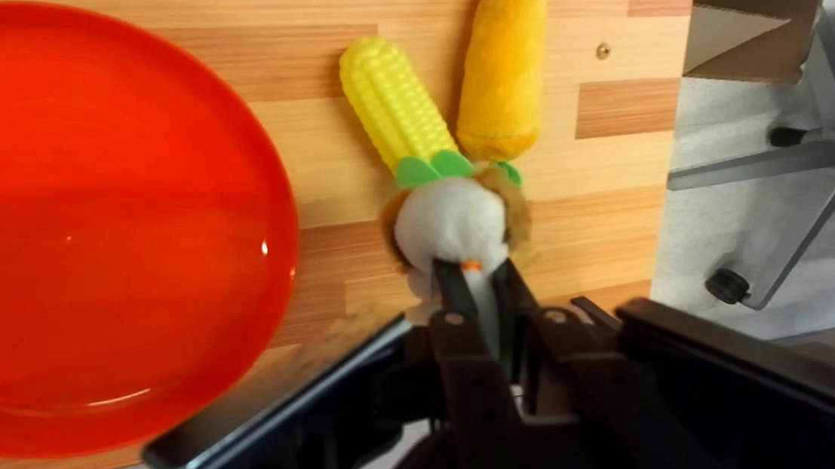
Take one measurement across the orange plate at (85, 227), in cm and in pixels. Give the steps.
True span ~ 18.2 cm
Opposite edges: (101, 16), (101, 451)
Apparent span = 451 - 16 = 435 px
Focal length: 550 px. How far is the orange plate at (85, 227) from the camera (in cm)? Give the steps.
Distance = focal length * true span / apparent span = 550 * 18.2 / 435 = 23.0 cm
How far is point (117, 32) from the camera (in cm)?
20.6
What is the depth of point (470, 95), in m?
0.240
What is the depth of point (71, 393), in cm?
24.9
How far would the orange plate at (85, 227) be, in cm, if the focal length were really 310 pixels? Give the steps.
Distance = focal length * true span / apparent span = 310 * 18.2 / 435 = 13.0 cm
